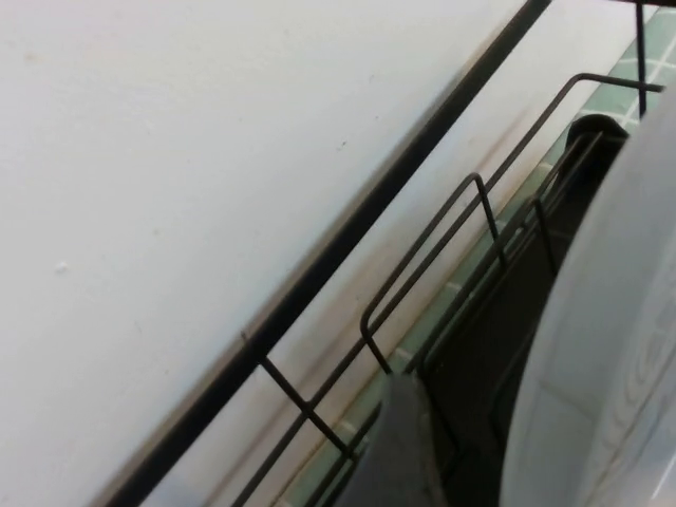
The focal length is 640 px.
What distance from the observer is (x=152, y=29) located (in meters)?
0.177

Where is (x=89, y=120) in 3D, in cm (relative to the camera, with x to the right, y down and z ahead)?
(-6.8, -3.7, 17.4)

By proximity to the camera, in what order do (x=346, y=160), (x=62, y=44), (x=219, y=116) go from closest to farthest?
(x=62, y=44), (x=219, y=116), (x=346, y=160)

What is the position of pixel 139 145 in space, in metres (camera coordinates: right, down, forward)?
(-0.058, -0.033, 0.188)

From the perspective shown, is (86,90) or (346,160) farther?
(346,160)

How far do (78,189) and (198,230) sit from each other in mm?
44

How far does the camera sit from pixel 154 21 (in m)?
0.176

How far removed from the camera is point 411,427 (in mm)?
91

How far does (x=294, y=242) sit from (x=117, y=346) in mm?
76

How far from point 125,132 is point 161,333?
0.073 metres

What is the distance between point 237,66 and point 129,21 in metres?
0.038

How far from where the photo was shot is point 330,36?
22.3 centimetres

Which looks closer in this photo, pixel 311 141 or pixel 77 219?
pixel 77 219

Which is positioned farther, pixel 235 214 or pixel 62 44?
pixel 235 214

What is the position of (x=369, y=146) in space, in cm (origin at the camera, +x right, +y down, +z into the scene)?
(1.2, -4.6, 26.1)

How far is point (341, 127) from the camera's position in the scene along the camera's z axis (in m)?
0.245

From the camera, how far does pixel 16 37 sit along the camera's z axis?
153 millimetres

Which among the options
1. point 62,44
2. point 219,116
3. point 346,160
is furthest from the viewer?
point 346,160

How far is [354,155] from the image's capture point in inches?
10.10

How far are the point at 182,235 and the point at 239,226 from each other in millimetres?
23

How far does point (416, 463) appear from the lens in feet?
0.267

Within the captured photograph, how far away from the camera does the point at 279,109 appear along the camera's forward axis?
0.219 m

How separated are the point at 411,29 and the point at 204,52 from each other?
0.096m
